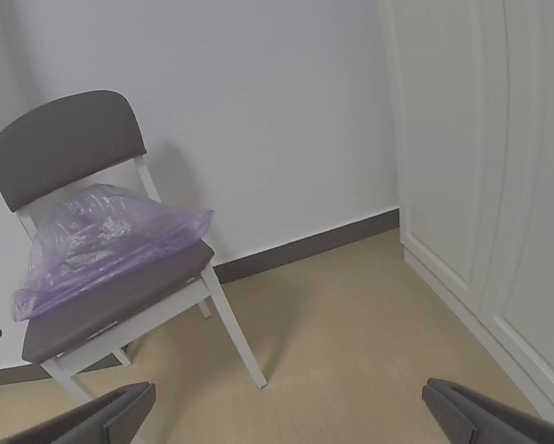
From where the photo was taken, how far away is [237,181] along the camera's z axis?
979 mm

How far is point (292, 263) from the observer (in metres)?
1.142

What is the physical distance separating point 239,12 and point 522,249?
931mm

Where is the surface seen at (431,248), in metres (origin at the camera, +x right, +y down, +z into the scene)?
(0.443, 0.072, 0.770)

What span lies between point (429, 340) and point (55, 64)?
135.3 centimetres

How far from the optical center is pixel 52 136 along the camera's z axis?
0.587 m

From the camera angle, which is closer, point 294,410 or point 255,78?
point 294,410

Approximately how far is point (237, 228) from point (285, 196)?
0.208 metres

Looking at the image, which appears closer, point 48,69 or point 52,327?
point 52,327

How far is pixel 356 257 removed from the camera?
3.545 ft

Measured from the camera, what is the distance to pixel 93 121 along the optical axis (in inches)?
24.96

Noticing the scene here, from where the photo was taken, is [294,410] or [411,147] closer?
[294,410]

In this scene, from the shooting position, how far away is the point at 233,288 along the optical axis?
109.3cm

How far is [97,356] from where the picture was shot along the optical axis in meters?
0.440

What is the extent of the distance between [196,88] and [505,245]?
898 mm

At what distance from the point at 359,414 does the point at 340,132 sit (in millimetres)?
850

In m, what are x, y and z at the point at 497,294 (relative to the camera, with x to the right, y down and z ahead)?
(0.478, 0.151, 0.521)

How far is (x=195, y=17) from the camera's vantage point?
29.28 inches

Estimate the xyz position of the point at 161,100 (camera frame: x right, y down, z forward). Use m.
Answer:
(-0.351, -0.372, 0.829)

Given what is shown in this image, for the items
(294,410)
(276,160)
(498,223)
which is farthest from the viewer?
(276,160)

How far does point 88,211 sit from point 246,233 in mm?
640

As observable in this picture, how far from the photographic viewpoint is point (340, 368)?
2.268 ft

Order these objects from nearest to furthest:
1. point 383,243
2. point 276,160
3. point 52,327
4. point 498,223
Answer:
point 52,327 → point 498,223 → point 276,160 → point 383,243
